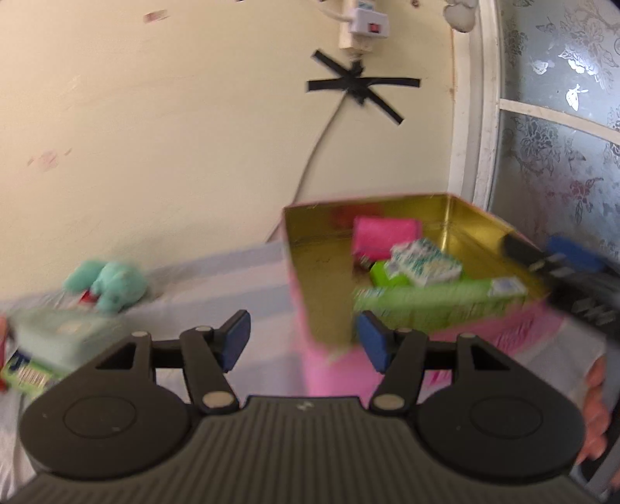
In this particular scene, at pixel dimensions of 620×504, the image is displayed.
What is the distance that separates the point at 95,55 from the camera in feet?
0.843

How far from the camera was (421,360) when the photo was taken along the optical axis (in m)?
0.078

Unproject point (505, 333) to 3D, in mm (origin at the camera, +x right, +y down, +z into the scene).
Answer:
(170, 70, 193)

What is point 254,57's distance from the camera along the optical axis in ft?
1.149

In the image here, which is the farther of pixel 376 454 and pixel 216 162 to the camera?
pixel 216 162

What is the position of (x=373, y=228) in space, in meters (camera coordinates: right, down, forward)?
(0.100, -0.030, 0.400)

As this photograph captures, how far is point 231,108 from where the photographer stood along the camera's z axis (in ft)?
1.229

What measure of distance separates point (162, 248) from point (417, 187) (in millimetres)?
499

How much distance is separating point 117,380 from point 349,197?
48.9cm

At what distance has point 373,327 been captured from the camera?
0.383 ft

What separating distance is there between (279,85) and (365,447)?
1.453 feet

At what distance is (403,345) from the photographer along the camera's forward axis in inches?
3.53

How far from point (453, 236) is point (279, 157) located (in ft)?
1.077

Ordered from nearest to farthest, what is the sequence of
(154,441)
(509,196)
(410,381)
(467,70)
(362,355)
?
(154,441) < (410,381) < (362,355) < (467,70) < (509,196)

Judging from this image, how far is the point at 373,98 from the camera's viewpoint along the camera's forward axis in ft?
1.438

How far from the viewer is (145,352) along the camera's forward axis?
0.258ft

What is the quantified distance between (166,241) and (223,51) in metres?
0.304

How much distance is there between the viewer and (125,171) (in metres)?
0.356

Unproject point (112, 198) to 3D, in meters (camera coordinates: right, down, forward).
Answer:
(-0.285, -0.077, 0.364)

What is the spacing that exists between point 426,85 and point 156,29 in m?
0.482

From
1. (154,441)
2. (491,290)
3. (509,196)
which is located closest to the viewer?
(154,441)

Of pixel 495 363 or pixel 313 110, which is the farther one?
pixel 313 110
